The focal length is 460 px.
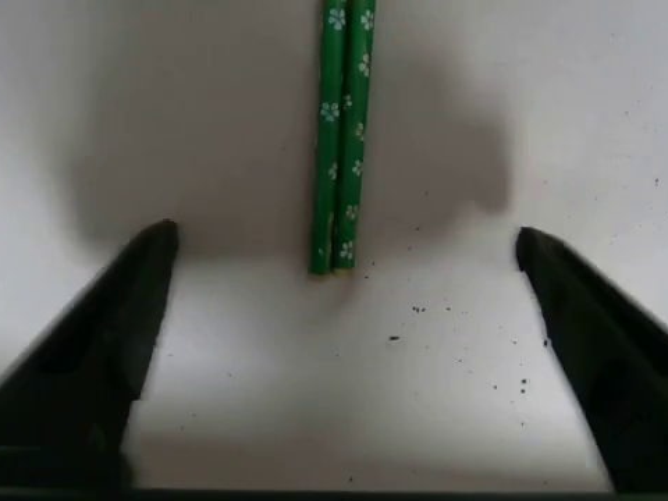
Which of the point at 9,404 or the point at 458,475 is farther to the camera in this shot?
the point at 458,475

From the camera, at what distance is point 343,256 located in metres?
0.14

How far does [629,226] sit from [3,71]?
19.2 centimetres

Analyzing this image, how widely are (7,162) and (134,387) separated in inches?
3.05

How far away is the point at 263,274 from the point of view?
5.58 inches

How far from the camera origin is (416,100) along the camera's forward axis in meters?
0.13

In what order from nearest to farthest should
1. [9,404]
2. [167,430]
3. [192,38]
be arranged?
[9,404]
[192,38]
[167,430]

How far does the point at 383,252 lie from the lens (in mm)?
145

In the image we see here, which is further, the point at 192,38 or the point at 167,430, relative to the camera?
the point at 167,430

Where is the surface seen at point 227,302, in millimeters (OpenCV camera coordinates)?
(-34, 17, 144)

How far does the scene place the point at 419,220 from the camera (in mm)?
143

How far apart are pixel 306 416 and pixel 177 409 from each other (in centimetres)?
4.6

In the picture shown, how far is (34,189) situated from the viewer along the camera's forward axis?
4.91 inches

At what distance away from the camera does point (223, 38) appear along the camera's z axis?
0.12m

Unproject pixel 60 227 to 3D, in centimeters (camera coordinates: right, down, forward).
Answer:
(-8.0, -0.7, 12.9)

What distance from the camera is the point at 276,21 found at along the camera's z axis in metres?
0.12

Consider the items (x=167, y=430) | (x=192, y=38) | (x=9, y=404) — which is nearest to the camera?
(x=9, y=404)

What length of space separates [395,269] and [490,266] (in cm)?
3.2

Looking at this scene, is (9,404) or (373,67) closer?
(9,404)

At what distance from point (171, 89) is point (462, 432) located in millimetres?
158

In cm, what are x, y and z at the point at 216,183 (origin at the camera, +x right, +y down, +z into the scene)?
(-3.4, -1.9, 12.9)

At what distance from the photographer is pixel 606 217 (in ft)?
0.50

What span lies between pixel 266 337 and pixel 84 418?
0.08 meters
